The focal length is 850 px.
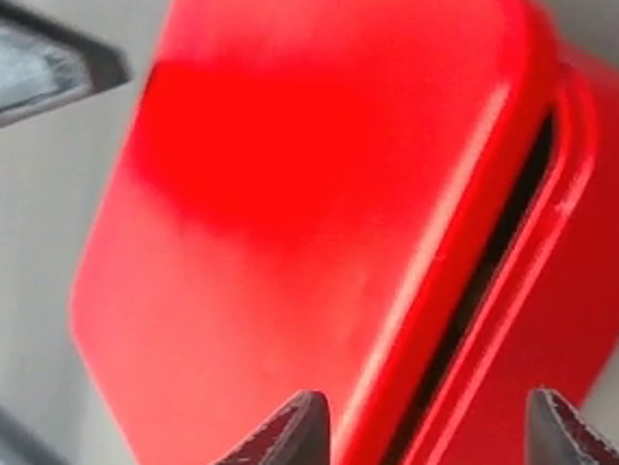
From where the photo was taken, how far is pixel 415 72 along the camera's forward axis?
0.202 m

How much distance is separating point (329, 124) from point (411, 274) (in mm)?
54

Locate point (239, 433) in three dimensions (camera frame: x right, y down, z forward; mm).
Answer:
(-20, 58, 247)

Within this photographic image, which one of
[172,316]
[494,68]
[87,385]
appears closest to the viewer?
[494,68]

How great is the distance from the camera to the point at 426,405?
0.688 ft

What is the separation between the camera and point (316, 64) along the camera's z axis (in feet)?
0.778

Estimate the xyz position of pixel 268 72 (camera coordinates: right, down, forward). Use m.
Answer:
(-0.011, -0.046, 0.257)

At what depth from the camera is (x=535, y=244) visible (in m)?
0.187

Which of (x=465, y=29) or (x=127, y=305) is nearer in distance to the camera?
(x=465, y=29)

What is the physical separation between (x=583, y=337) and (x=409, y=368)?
50 millimetres

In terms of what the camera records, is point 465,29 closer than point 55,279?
Yes

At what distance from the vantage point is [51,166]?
584mm

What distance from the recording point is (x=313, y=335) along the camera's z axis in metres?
0.224

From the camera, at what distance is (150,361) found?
0.984 ft

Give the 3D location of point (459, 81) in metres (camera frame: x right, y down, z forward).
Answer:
(0.034, -0.034, 0.190)

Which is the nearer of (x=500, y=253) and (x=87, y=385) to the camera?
(x=500, y=253)

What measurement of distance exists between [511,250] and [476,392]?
37mm

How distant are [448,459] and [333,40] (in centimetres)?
11.4

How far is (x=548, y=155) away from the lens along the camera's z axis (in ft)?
0.607

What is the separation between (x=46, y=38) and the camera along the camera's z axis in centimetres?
30.3

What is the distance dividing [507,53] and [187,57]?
14.8cm

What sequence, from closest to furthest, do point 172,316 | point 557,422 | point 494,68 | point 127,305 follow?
point 557,422 → point 494,68 → point 172,316 → point 127,305

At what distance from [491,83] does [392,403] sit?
0.258 ft
